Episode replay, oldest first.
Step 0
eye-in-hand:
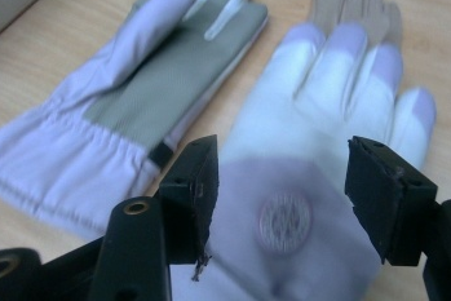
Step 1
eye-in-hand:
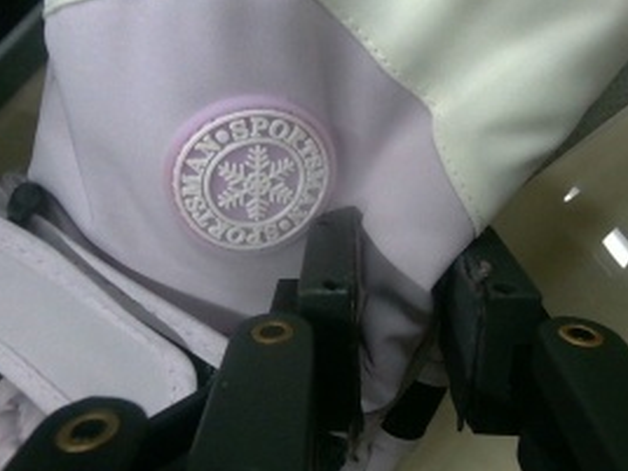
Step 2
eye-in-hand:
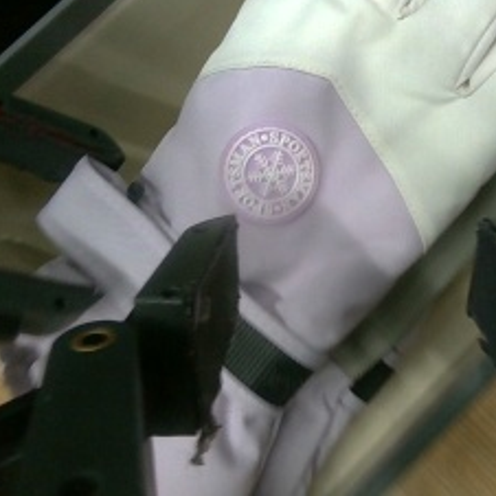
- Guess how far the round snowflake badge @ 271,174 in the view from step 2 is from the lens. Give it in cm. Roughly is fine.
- Around 14 cm.
